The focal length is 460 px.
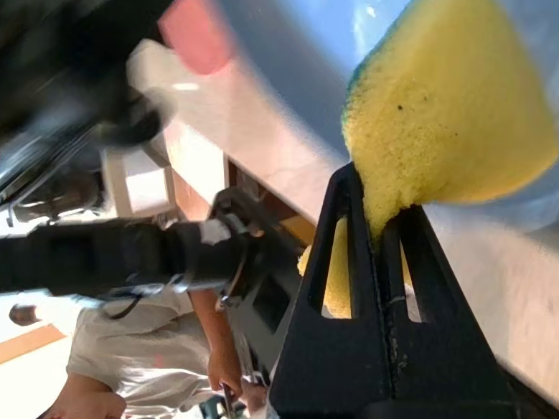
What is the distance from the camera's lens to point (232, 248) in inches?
23.70

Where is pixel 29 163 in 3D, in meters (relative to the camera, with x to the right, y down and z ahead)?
(-0.123, -0.023, 0.241)

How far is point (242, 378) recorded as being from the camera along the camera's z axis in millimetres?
1235

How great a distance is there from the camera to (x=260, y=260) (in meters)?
0.608

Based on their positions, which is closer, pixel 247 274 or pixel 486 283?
pixel 486 283

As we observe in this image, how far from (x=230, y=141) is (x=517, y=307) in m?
0.403

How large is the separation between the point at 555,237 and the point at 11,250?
0.455 metres

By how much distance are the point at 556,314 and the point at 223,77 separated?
434 millimetres

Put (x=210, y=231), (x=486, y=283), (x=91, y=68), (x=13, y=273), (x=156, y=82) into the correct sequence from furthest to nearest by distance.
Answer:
(x=156, y=82) > (x=210, y=231) > (x=13, y=273) > (x=486, y=283) > (x=91, y=68)

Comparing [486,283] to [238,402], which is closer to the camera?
[486,283]

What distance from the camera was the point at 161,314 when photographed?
1260 millimetres

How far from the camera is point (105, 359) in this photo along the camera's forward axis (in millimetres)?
1226

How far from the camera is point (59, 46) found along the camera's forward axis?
0.200 metres

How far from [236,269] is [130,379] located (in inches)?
31.78

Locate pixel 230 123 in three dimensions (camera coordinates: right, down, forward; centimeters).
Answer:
(-5.9, -10.7, 57.6)

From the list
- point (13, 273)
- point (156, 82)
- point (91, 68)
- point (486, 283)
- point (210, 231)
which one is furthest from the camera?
point (156, 82)

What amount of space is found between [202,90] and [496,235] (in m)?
0.450

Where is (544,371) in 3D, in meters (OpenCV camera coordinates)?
(0.170, 0.104, 0.281)

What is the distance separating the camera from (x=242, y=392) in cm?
122.4

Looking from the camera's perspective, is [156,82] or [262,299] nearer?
[262,299]

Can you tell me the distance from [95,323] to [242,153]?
0.903 metres

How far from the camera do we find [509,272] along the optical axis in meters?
0.284

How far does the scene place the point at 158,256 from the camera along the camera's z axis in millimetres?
533
